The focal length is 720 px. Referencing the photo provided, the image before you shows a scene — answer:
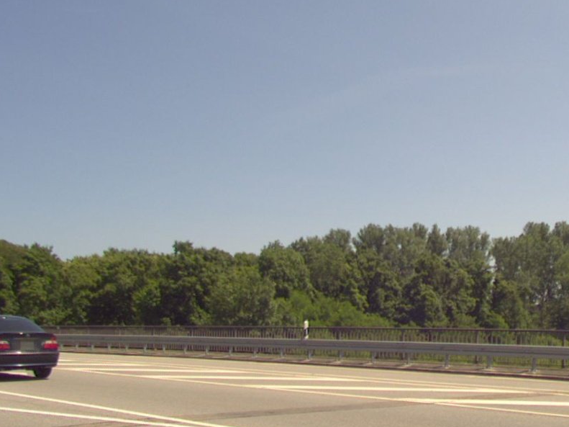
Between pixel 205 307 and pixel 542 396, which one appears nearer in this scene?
pixel 542 396

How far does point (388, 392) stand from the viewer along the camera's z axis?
44.1ft

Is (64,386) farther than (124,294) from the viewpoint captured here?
No

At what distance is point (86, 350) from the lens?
15519 millimetres

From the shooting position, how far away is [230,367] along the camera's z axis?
22213mm

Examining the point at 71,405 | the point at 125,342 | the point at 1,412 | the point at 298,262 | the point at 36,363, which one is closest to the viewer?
the point at 1,412

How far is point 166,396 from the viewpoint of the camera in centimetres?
1298

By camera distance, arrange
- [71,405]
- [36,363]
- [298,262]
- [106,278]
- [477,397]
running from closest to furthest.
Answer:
[71,405], [477,397], [36,363], [298,262], [106,278]

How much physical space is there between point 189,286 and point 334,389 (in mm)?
51265

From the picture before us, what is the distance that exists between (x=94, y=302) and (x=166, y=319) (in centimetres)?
977

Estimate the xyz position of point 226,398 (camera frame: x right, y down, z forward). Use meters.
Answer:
(-0.99, 3.13, 12.48)

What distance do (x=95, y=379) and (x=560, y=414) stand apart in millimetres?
11731

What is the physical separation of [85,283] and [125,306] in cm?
487

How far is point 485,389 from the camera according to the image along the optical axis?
14.3 m

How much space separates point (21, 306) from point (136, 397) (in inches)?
2663

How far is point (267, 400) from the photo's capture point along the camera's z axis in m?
12.0

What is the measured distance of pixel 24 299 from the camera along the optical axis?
76911mm

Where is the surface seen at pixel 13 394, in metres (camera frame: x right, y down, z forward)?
(-4.87, 3.21, 13.53)

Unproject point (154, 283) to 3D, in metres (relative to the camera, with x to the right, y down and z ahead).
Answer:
(-13.81, 7.40, 79.52)

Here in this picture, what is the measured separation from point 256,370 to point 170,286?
148ft

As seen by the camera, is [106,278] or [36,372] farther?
[106,278]

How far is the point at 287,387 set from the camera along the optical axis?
48.6ft

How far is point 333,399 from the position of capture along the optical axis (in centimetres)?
1230
